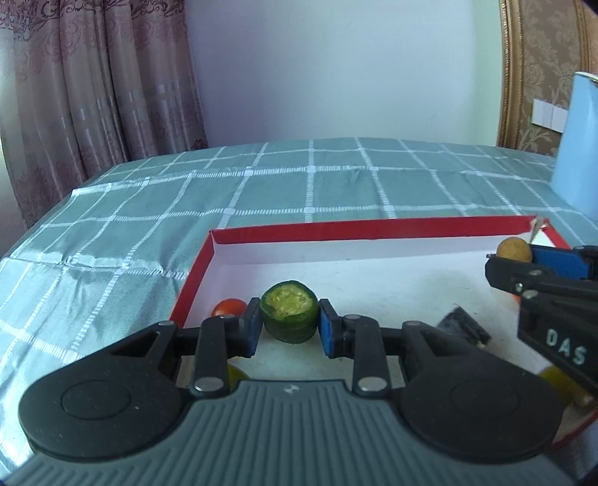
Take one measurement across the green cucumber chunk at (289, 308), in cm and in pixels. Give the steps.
True span ≈ 3.5 cm
Endpoints: (285, 281), (296, 344)
Apparent span = √((296 - 285)² + (344 - 281)²) = 64 px
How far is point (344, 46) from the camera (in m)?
0.820
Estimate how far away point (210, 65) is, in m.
0.999
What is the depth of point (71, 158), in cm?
62.3
